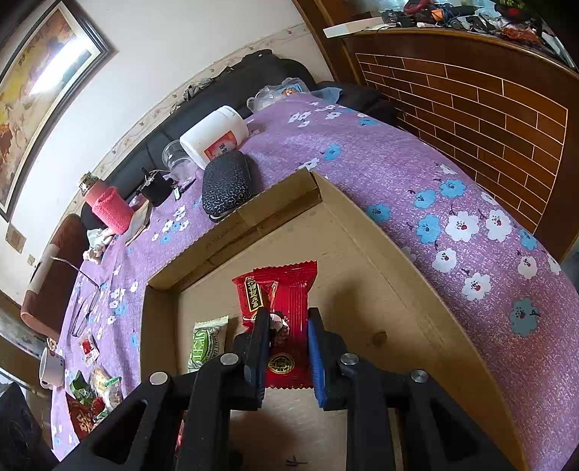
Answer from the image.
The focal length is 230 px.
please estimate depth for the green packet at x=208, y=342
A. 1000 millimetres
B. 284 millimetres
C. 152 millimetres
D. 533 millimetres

C

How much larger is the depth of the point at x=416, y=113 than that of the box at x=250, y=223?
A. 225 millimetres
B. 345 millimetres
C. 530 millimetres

C

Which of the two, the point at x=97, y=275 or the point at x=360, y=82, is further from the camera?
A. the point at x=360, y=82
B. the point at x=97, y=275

A

